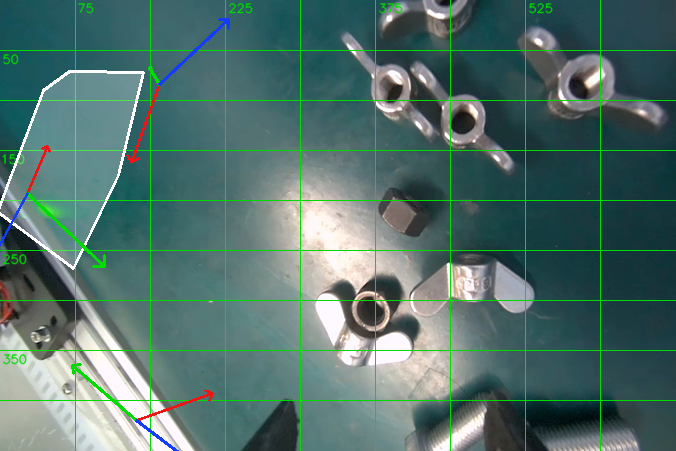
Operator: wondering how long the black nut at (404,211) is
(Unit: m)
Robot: 0.022
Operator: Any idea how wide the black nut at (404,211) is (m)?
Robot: 0.014
